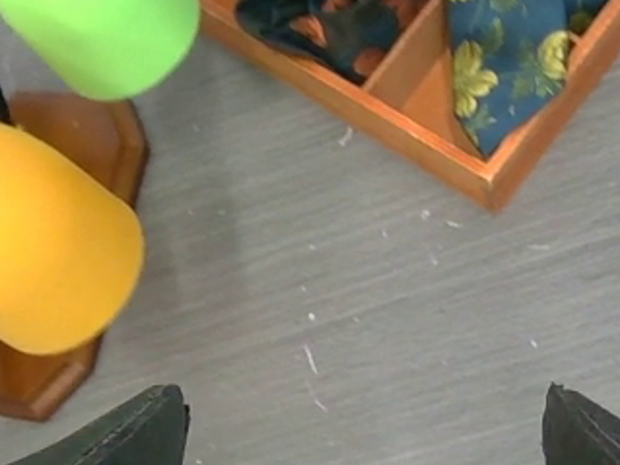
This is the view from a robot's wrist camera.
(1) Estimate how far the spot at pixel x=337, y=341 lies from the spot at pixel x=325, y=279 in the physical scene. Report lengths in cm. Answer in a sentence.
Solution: The actual distance between the spot at pixel x=325, y=279 and the spot at pixel x=337, y=341 is close to 3.8 cm.
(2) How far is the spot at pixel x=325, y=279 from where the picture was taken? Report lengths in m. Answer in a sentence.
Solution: The camera is separated from the spot at pixel x=325, y=279 by 0.438 m.
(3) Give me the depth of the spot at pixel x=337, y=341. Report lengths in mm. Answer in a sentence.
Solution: The camera is separated from the spot at pixel x=337, y=341 by 423 mm.
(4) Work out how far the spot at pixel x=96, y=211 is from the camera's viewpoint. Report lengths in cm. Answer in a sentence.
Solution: The z-distance from the camera to the spot at pixel x=96, y=211 is 32.8 cm.
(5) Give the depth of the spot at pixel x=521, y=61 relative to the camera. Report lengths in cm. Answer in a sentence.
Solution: The spot at pixel x=521, y=61 has a depth from the camera of 39.1 cm.
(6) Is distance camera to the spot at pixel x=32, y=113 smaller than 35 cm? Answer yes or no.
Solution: no
